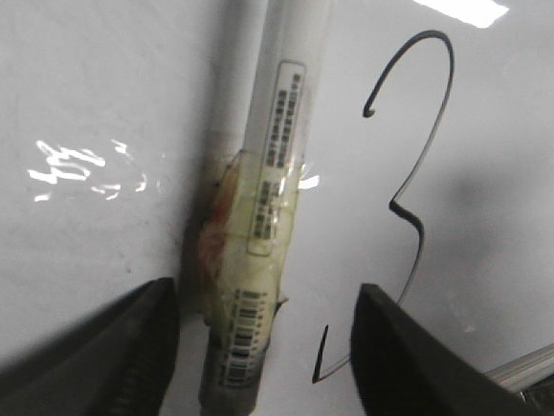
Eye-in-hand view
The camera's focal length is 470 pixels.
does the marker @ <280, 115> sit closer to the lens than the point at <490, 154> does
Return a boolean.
true
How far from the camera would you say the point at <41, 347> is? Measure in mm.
108 millimeters
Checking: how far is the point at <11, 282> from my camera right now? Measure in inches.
4.0 inches
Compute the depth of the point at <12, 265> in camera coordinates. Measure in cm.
10.0 centimeters
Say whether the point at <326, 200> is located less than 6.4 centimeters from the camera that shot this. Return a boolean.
false
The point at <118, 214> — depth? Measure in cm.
11.2 centimeters
